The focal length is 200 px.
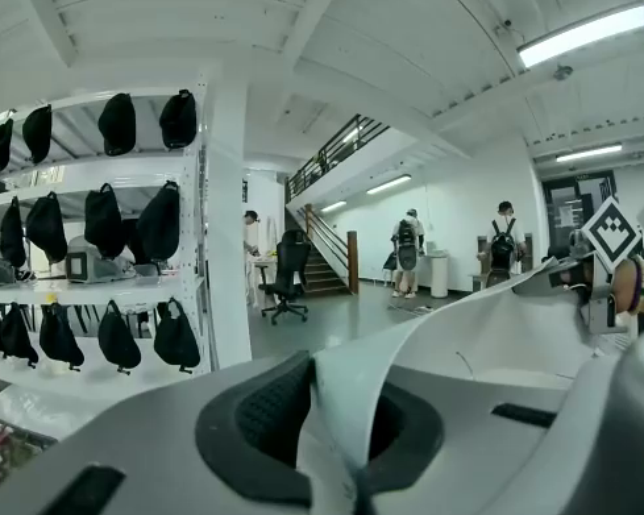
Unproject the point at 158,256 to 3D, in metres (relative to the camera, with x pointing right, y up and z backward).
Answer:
(-0.560, 0.005, -0.560)

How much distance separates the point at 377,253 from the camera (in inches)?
192.82

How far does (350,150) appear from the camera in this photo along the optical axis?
4.061 m

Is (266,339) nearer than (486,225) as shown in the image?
Yes

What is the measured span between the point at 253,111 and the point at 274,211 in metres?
4.022

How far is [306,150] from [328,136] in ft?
3.114

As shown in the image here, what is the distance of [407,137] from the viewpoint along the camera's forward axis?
2.530 meters

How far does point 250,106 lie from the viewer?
15.228ft

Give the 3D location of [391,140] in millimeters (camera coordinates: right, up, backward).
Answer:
(1116, 1836, -2802)

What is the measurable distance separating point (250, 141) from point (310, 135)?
2080 millimetres

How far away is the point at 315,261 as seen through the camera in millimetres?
4620

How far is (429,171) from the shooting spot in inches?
138.79

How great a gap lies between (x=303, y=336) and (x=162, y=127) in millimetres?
1947

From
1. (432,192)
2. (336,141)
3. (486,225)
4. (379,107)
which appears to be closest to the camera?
(379,107)

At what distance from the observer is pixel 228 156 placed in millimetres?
1106

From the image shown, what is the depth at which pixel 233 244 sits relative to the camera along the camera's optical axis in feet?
3.718

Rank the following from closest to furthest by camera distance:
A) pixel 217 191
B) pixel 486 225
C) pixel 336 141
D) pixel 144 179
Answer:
pixel 144 179 → pixel 217 191 → pixel 486 225 → pixel 336 141

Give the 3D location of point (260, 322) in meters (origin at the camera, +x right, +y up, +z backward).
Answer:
(-0.760, -0.805, -2.325)

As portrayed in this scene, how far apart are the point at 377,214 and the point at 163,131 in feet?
15.690

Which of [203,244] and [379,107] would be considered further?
[379,107]

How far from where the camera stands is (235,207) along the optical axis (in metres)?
1.141

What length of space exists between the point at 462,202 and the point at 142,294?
13.484 feet

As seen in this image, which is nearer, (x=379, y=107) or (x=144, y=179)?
(x=144, y=179)
